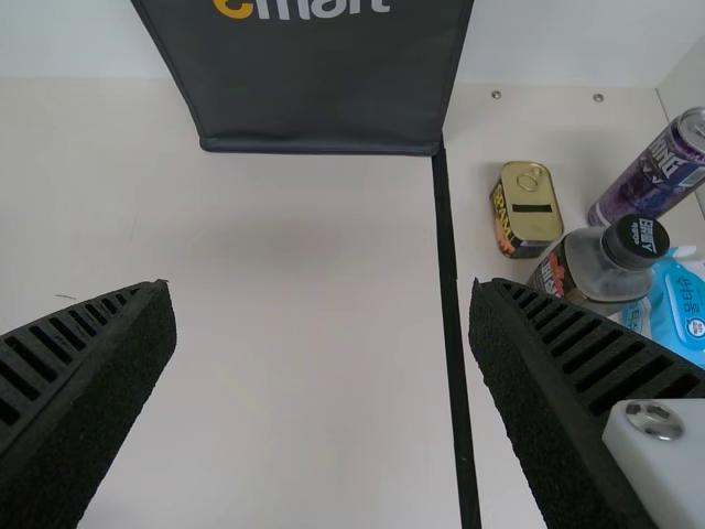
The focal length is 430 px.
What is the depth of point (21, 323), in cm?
45.1
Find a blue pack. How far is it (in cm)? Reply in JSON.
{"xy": [678, 309], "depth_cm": 37.4}
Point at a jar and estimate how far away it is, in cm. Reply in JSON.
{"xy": [602, 265], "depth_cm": 34.3}
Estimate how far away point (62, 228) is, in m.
0.495
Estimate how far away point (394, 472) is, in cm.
39.3
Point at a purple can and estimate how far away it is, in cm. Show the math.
Position in the image: (654, 171)
Edges: (638, 157), (682, 200)
Span in the image = sqrt((682 - 638)**2 + (200 - 157)**2) = 62 px
True span ~ 5.8 cm
Depth = focal length * true span / span in the image = 430 * 5.8 / 62 = 40.2 cm
